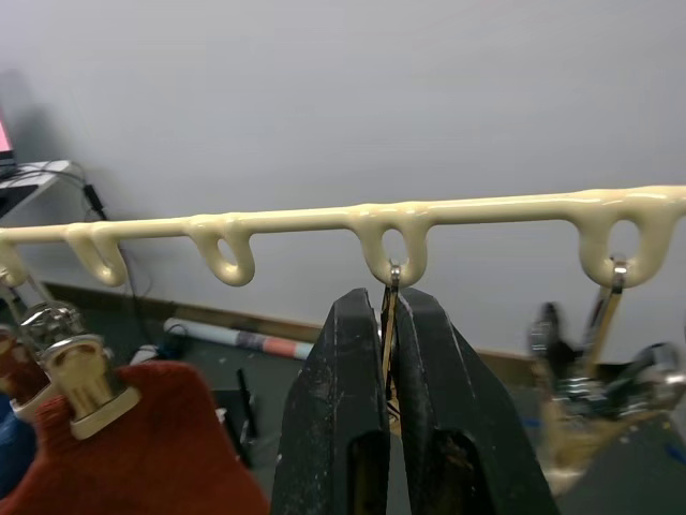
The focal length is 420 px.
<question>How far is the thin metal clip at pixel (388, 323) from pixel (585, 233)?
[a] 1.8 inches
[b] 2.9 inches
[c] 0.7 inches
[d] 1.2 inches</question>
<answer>a</answer>
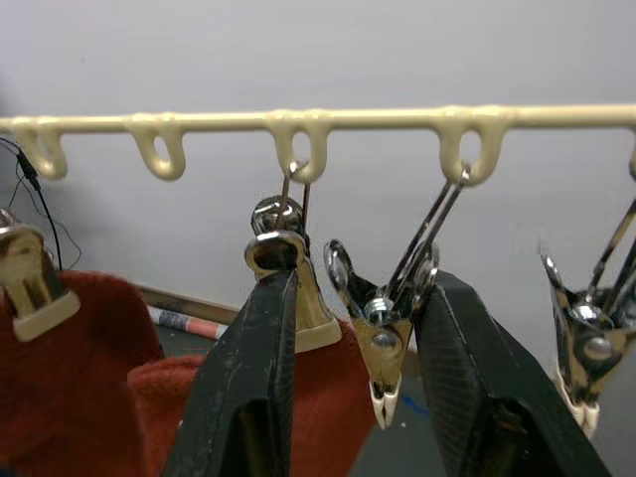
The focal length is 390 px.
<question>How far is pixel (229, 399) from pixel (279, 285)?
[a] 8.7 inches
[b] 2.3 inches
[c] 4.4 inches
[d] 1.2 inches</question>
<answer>d</answer>
